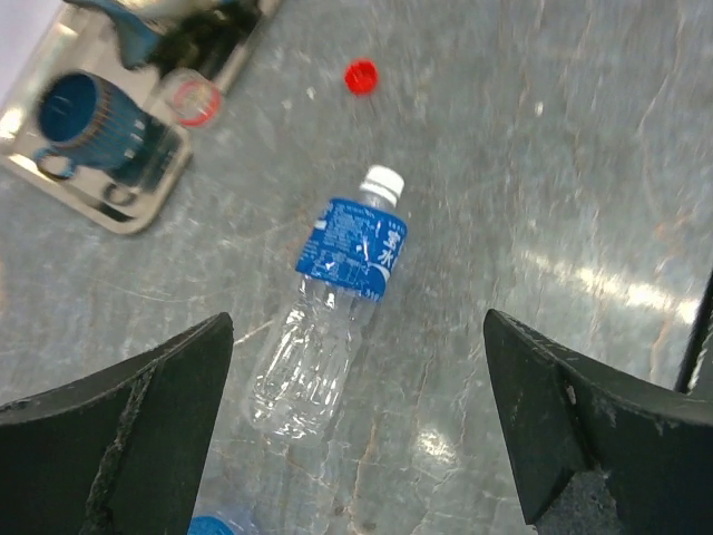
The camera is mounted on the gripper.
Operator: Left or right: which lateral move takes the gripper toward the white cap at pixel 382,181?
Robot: right
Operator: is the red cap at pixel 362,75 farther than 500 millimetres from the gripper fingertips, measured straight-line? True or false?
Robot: false
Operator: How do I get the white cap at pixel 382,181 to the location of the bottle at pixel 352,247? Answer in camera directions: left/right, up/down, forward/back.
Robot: left by 22 millimetres / down by 51 millimetres / back by 18 millimetres
